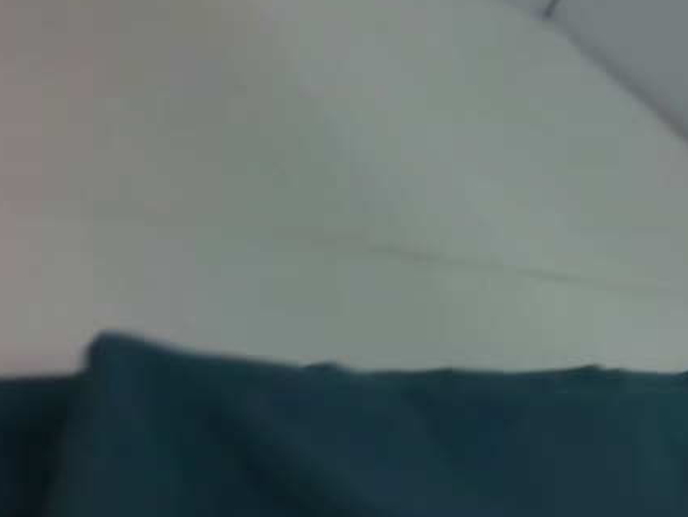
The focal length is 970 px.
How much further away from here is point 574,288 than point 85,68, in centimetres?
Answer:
7.6 centimeters
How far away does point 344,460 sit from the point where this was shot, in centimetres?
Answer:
33.4 centimeters
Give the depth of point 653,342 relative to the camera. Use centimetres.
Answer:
57.2 centimeters
